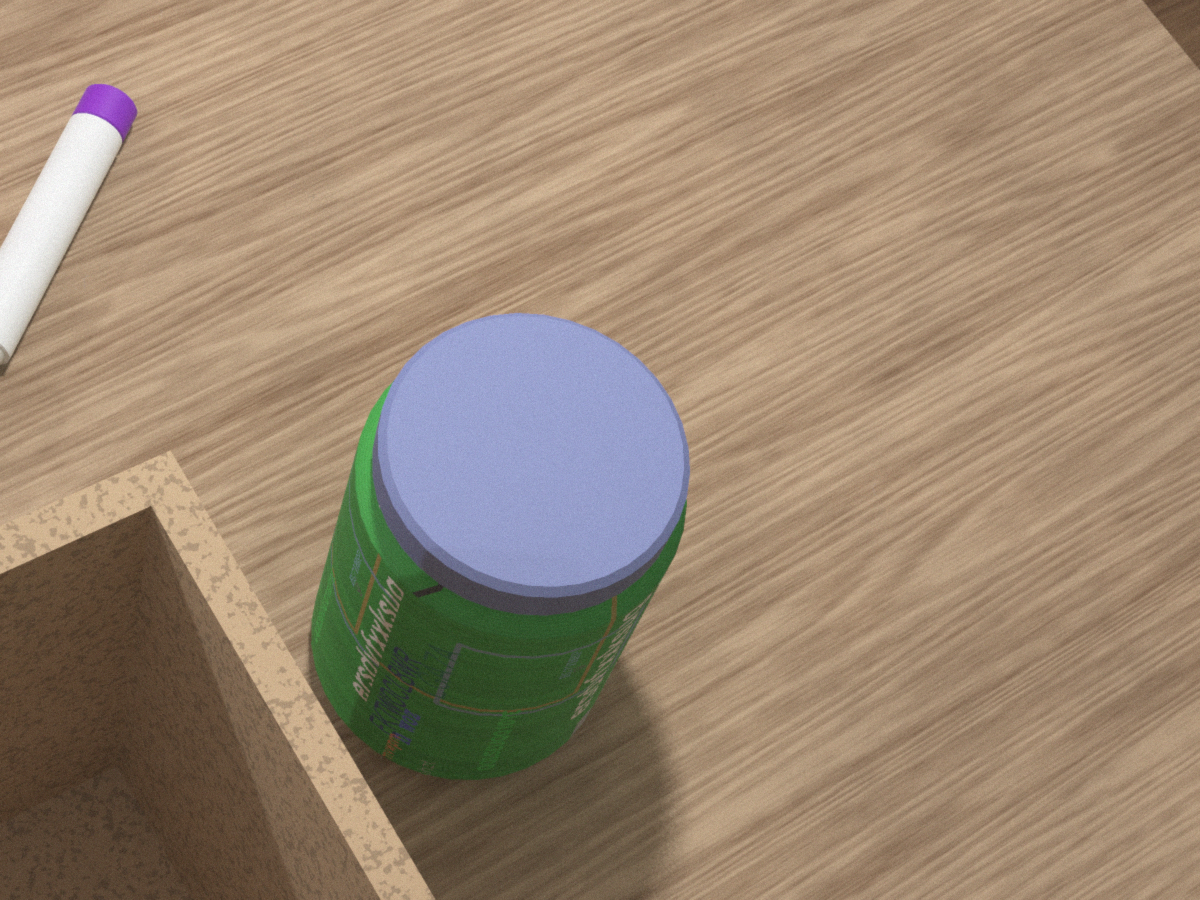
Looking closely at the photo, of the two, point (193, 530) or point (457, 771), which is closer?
point (193, 530)

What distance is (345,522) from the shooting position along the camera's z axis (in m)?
0.70

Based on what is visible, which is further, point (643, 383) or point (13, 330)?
point (13, 330)

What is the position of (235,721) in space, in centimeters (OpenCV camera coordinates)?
(-8.2, 6.1, 61.1)

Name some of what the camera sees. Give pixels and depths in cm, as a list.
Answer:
- jar (497, 544): 65.6 cm

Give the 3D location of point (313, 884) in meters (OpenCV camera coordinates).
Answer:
(-0.064, 0.098, 0.611)

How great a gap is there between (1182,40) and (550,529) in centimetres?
143.9

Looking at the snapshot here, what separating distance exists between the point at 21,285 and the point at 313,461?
0.10m

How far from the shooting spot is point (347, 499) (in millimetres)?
694

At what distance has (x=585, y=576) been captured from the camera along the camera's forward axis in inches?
25.87

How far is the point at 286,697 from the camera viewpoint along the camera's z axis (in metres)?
0.58

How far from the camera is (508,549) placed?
656 millimetres

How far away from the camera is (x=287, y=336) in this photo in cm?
81.7

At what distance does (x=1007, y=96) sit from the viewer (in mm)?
913

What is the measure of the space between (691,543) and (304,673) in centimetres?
12.4

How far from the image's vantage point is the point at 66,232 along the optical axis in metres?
0.80

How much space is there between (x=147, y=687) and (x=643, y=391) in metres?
0.14

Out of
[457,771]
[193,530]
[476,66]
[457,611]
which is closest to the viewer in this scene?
[193,530]
